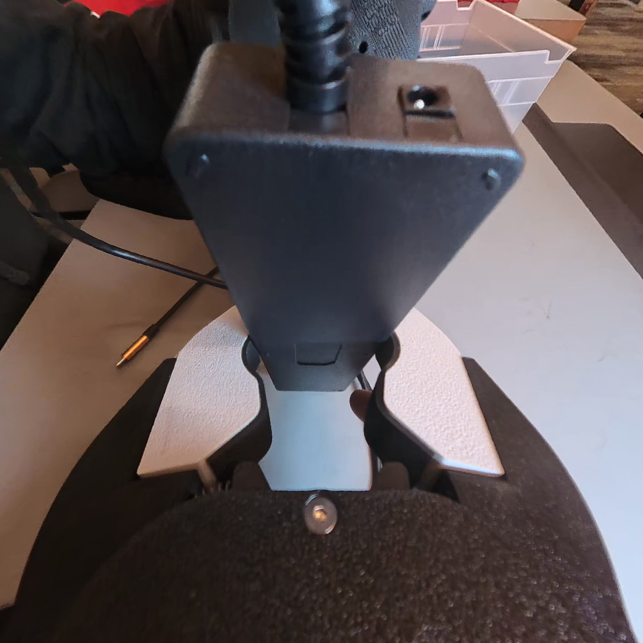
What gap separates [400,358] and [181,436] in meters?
0.066

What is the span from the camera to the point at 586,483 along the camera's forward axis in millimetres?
179

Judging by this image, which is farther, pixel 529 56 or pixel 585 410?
pixel 529 56

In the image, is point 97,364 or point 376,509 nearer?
point 376,509

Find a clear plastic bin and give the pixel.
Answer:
(493, 50)

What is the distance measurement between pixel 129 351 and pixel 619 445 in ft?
1.156

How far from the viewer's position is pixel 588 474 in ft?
0.598

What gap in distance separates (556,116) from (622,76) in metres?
3.460

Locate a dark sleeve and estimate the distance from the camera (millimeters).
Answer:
(77, 94), 229 millimeters

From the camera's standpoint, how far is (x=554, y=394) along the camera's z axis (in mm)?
209

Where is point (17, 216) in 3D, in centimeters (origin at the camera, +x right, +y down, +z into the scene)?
(-27.6, -9.6, 25.2)

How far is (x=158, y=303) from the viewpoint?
0.796ft

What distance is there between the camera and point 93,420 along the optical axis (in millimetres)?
192

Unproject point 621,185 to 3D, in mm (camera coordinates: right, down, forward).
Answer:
(372, -169, 347)

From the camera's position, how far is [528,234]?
0.297 metres

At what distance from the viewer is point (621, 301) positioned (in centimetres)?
25.4

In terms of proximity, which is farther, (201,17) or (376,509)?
(201,17)

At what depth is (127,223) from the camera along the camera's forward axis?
0.293 meters

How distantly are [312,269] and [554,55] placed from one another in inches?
18.67
